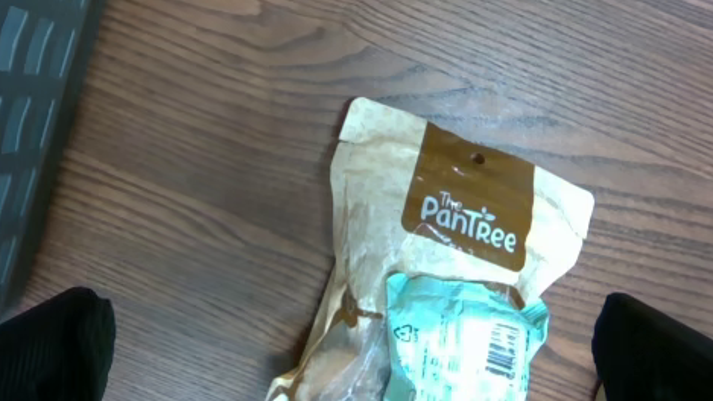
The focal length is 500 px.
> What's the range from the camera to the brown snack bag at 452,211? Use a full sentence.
The distance between the camera and the brown snack bag comes out to 257 millimetres.
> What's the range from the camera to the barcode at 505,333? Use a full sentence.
The distance between the camera and the barcode at 505,333 comes out to 237 millimetres.
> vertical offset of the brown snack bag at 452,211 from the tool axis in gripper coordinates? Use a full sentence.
In the end effector's frame, the vertical correction needed to align with the brown snack bag at 452,211 is 73 millimetres down.
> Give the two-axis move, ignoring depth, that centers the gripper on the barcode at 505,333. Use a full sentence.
Depth aside, aligning with the barcode at 505,333 needs a move of 79 millimetres right and 114 millimetres down.
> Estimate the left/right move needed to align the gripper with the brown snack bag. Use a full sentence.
The TCP must translate sideways to align with the brown snack bag, by 57 millimetres right.
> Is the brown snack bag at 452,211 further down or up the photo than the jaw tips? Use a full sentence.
The brown snack bag at 452,211 is further up in the photo.
